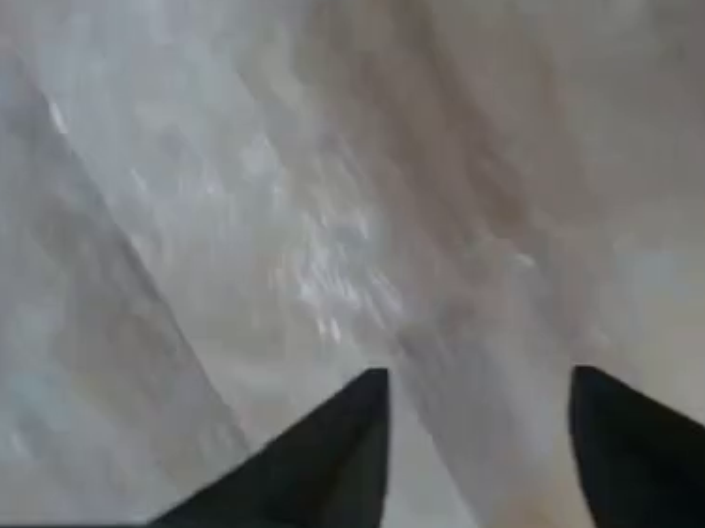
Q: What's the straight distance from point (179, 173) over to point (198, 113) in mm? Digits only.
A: 16
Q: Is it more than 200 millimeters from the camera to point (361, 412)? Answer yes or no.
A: no
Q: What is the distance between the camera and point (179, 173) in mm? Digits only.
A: 156
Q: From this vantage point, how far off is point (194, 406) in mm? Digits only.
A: 152
